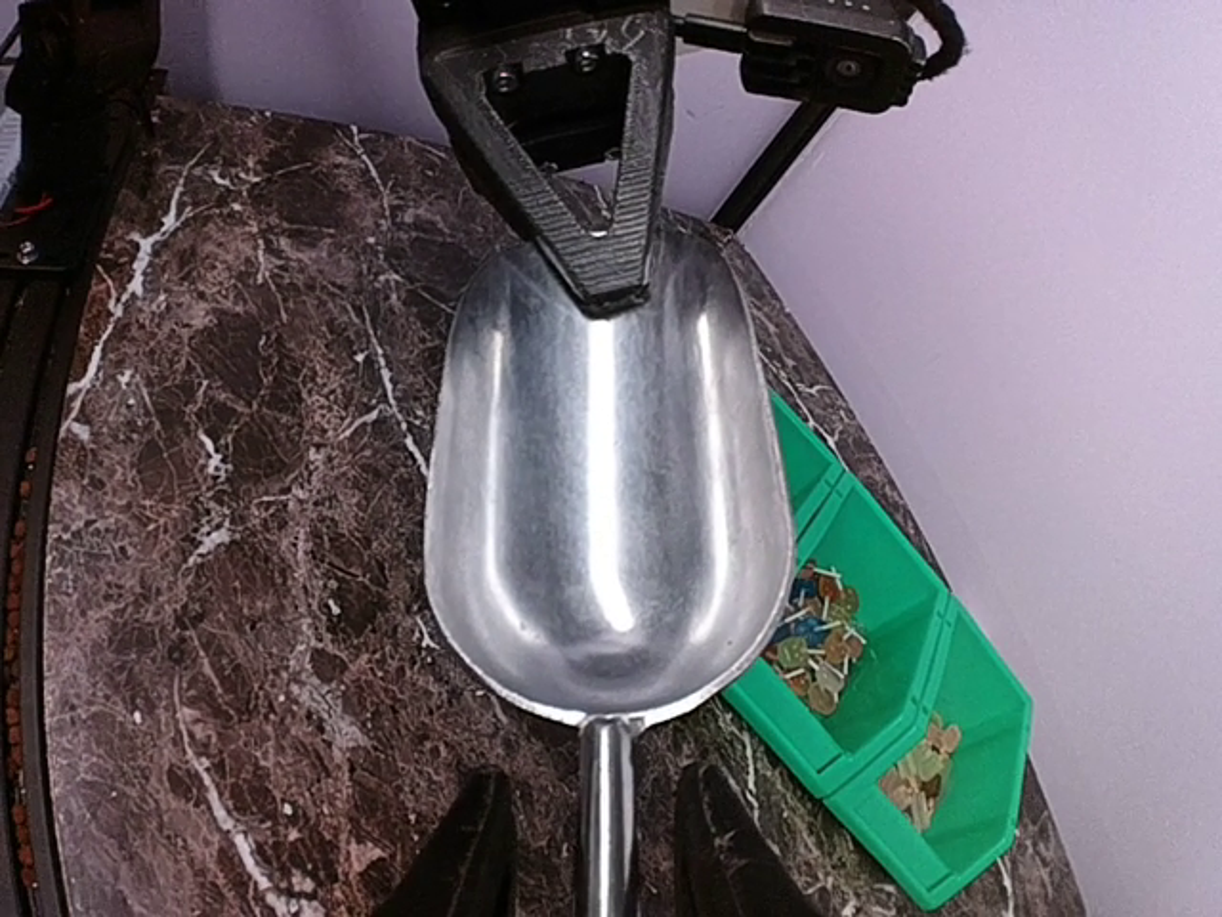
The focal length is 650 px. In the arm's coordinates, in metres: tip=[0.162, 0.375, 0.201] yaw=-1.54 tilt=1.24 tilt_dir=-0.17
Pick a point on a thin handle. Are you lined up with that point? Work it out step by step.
Thin handle: at (608, 831)
Spot straight below the gripper: (595, 792)
Error right in the picture ≈ -0.005 m
Error up in the picture ≈ -0.009 m
Picture right, in the arm's axes = (cos(yaw), sin(yaw)) = (cos(-1.54), sin(-1.54)) = (0.031, -1.000)
Picture up, in the arm's axes = (-sin(yaw), cos(yaw)) = (1.000, 0.031)
Move = error right · picture right + error up · picture up = -0.005 · (0.031, -1.000) + (-0.009) · (1.000, 0.031) = (-0.009, 0.005) m
New position = tip + move = (0.162, 0.375) + (-0.009, 0.005) = (0.153, 0.380) m
Distance to move = √((-0.009)² + 0.005²) = 0.010 m
Lined up (within 0.02 m)? 0.010 < 0.02, so yes
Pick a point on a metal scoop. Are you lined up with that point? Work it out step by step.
Metal scoop: at (608, 530)
Spot straight below the gripper: (595, 792)
Error right in the picture ≈ -0.001 m
Error up in the picture ≈ 0.047 m
Picture right, in the arm's axes = (cos(yaw), sin(yaw)) = (cos(-1.54), sin(-1.54)) = (0.031, -1.000)
Picture up, in the arm's axes = (-sin(yaw), cos(yaw)) = (1.000, 0.031)
Move = error right · picture right + error up · picture up = -0.001 · (0.031, -1.000) + 0.047 · (1.000, 0.031) = (0.047, 0.002) m
New position = tip + move = (0.162, 0.375) + (0.047, 0.002) = (0.209, 0.377) m
Distance to move = √(0.047² + 0.002²) = 0.047 m
Lined up (within 0.02 m)? 0.047 ≥ 0.02, so no
